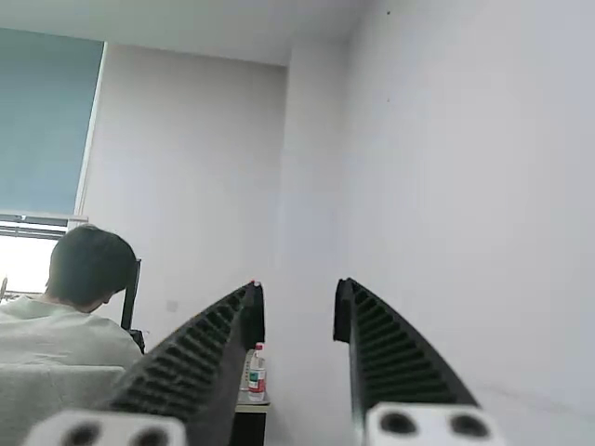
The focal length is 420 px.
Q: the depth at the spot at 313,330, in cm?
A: 182.6cm
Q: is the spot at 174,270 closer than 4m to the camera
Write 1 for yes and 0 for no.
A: 1
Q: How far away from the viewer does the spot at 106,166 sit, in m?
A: 2.321m
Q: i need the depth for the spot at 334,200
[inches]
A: 78.1in
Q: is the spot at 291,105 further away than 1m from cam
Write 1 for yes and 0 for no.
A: 1
